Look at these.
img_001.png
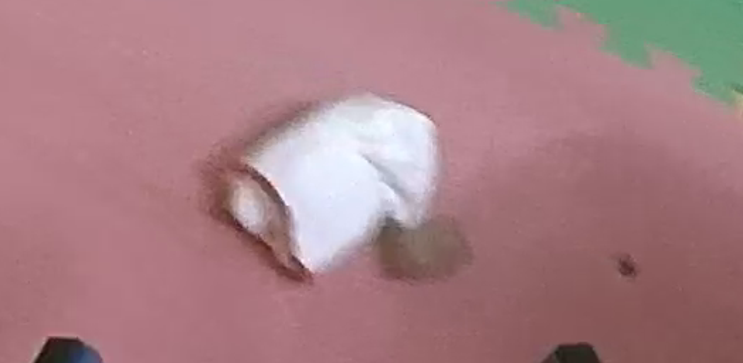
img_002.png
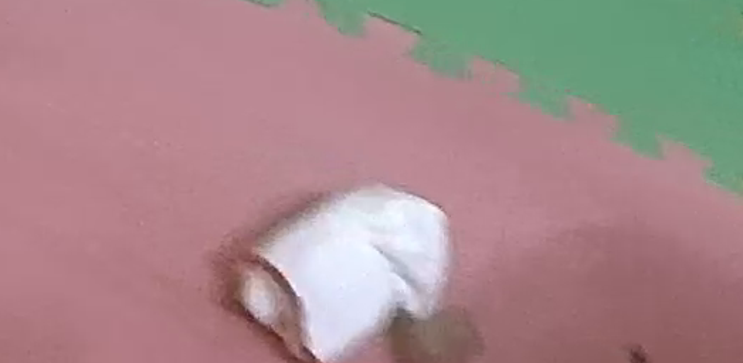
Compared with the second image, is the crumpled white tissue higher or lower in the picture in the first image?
higher
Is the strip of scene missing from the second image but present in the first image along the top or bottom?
bottom
